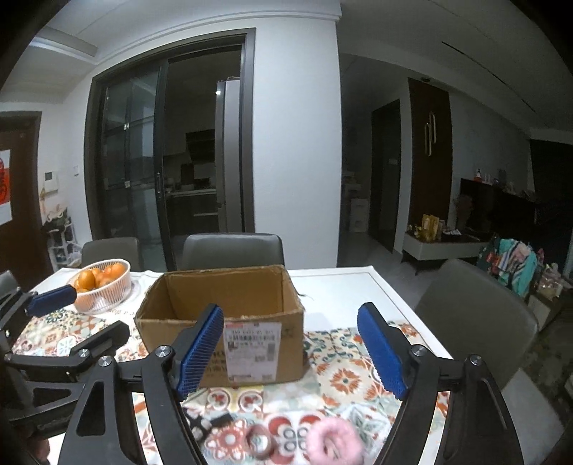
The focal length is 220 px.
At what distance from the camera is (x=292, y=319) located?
0.864 ft

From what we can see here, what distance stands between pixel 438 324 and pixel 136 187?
78.95 inches

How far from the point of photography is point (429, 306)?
1.603 feet

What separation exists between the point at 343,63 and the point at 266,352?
9.616 ft

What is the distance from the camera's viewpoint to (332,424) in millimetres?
197

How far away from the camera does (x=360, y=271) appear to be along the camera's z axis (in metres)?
0.696

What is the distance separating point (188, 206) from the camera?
10.626 feet

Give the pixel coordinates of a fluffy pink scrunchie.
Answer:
(335, 444)

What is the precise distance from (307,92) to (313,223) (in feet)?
3.001

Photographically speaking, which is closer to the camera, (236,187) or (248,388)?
(248,388)

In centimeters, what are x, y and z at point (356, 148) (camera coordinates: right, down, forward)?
(108.7, -159.9, 323.7)

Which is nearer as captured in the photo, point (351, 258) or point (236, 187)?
point (236, 187)

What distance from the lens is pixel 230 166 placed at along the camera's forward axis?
1493 millimetres

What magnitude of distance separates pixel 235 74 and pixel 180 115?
4.144 feet

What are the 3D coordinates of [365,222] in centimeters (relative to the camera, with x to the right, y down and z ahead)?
(125.0, -39.1, 349.3)

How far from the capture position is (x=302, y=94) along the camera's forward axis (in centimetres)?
120.4

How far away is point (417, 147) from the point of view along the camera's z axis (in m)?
2.027

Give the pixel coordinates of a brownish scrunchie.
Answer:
(259, 444)

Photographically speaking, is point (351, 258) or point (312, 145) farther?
point (351, 258)
